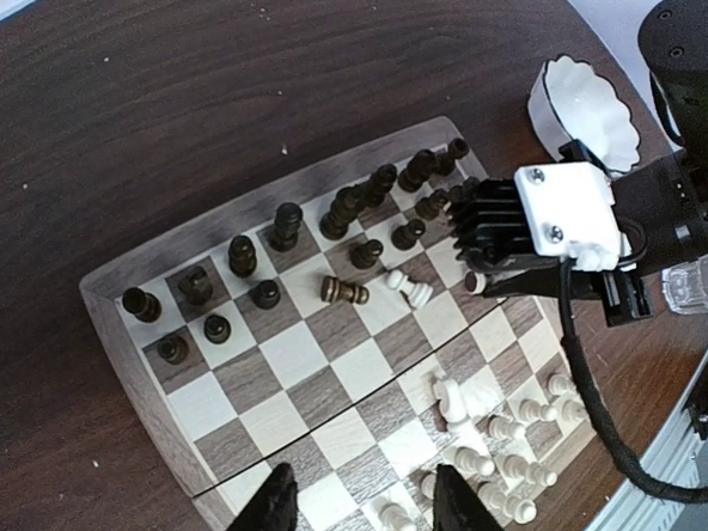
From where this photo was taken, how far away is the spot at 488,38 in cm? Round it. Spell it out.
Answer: Thirty-eight centimetres
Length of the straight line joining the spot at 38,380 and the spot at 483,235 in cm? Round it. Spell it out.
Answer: Twenty-eight centimetres
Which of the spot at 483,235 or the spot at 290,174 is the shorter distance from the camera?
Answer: The spot at 483,235
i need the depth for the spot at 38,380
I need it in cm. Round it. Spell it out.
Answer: Twenty centimetres
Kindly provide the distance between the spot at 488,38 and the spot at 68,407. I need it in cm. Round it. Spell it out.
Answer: Fifty centimetres
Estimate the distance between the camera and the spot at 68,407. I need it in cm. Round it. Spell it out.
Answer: Twenty centimetres
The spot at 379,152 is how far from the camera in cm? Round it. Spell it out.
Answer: Twenty-seven centimetres
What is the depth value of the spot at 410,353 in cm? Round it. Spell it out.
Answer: Twenty-four centimetres
